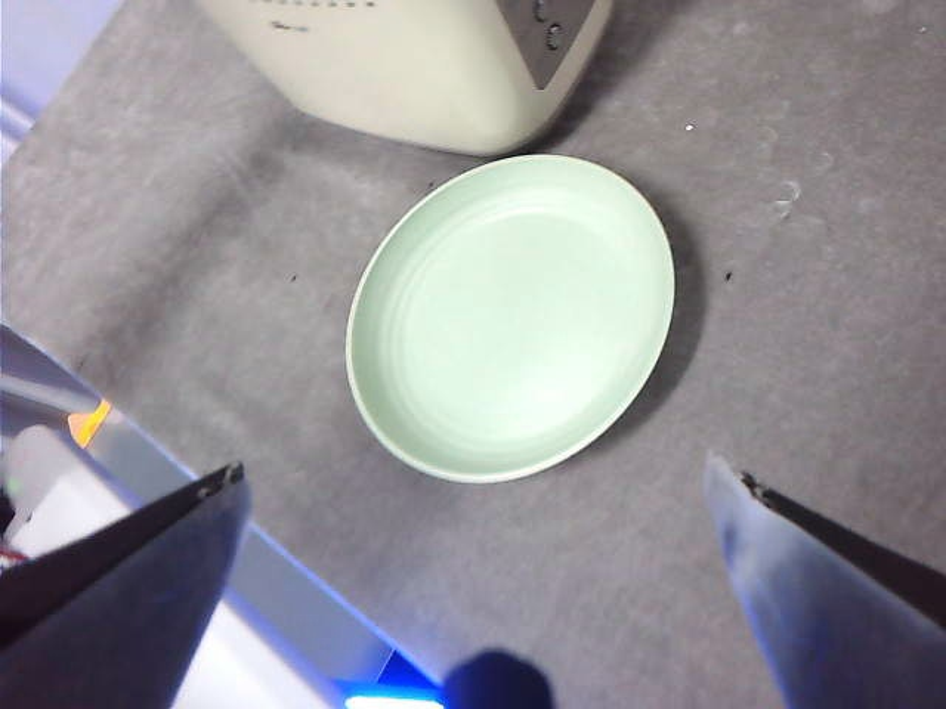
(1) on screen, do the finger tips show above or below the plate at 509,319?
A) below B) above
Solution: A) below
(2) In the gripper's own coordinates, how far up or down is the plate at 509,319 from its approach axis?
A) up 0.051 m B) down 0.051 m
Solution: B) down 0.051 m
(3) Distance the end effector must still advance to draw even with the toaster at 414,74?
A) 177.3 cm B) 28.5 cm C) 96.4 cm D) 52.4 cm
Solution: B) 28.5 cm
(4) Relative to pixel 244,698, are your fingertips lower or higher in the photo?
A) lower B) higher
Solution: B) higher
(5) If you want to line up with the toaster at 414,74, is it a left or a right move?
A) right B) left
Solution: B) left
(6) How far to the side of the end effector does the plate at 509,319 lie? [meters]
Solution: right 0.015 m
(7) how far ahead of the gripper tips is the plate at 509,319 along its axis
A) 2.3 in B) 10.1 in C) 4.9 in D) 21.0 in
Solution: B) 10.1 in
